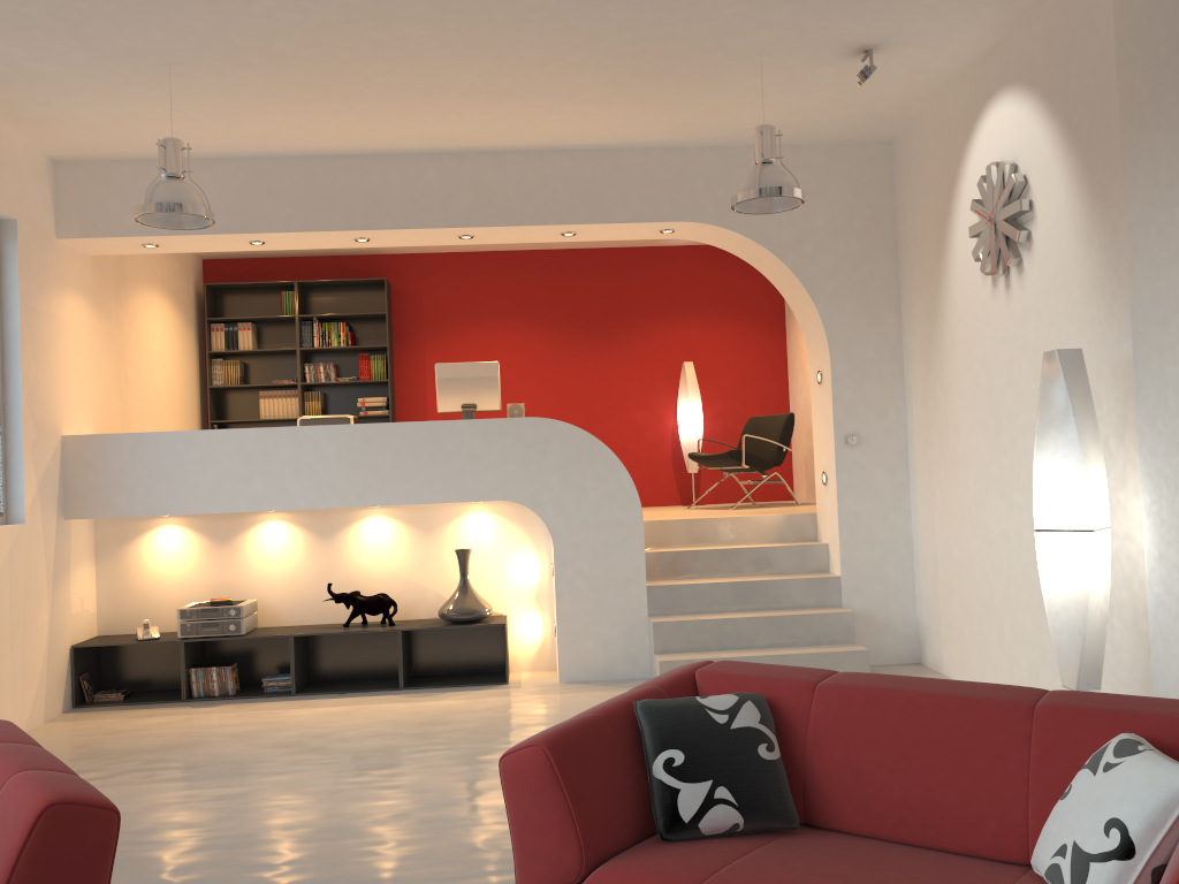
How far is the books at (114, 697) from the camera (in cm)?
668.4
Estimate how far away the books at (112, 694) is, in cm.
668.4
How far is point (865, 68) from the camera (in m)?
5.281
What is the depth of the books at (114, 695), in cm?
668.5
